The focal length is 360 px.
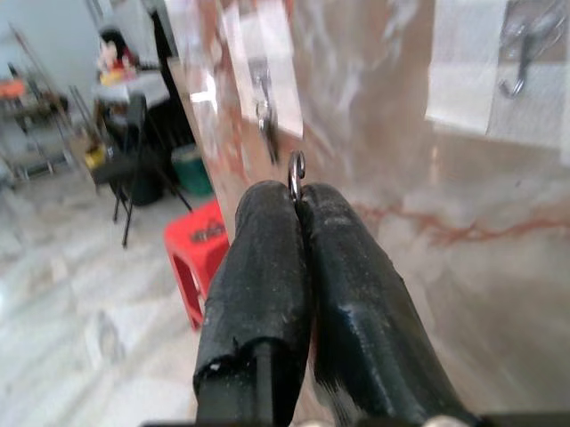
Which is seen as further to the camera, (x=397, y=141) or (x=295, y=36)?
(x=295, y=36)

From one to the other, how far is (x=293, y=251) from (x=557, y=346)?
190mm

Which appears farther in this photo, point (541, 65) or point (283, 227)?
point (541, 65)

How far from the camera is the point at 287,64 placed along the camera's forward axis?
0.29m

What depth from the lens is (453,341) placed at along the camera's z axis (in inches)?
9.47

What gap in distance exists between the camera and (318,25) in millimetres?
248

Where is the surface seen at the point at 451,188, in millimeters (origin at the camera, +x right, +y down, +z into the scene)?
(96, -12, 202)

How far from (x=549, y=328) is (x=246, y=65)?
0.988ft

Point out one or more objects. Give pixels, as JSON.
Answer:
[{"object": "key ring", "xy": [296, 168]}]

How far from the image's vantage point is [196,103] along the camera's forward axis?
48.0cm

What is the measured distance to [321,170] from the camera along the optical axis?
12.01 inches

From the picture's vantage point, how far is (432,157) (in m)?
0.20

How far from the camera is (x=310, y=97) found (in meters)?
0.28

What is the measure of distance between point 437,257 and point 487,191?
2.38 inches

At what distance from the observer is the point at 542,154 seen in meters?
0.15

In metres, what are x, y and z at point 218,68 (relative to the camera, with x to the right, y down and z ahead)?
(-0.069, -0.152, 0.386)

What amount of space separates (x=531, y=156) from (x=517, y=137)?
0.033 ft

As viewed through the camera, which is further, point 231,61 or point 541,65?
point 231,61
